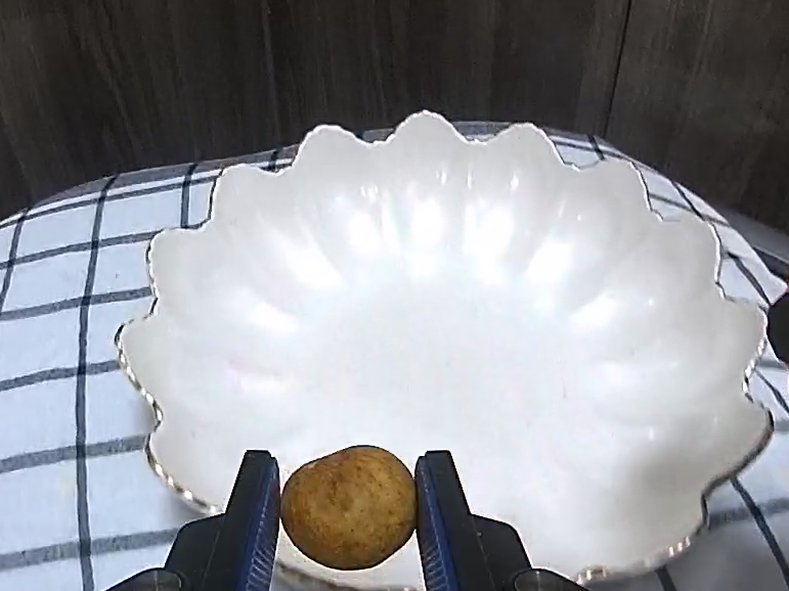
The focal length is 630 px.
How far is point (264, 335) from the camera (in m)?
0.320
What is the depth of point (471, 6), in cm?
51.1
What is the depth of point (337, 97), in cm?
67.5
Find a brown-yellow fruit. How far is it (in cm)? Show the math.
Pixel: (350, 501)
Endpoints: (328, 455), (373, 564)
Size in pixels = √((373 - 328)² + (564 - 455)²) = 118 px
Real size ≈ 2.3 cm
Distance = focal length × real size / size in pixels = 630 × 2.3 / 118 = 12.3 cm
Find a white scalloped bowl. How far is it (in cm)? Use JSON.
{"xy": [497, 303], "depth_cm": 33.9}
